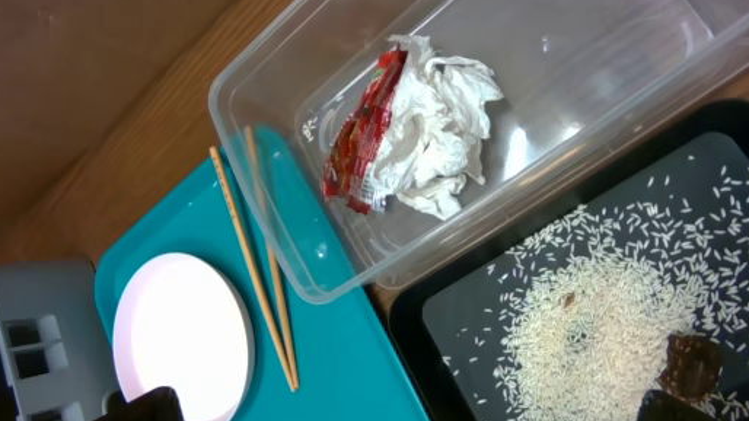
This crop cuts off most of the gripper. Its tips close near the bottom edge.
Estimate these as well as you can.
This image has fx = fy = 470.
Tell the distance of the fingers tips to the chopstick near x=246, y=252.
373 millimeters.
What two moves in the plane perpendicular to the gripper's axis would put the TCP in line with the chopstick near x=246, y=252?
Left by 150 millimeters and down by 120 millimeters.
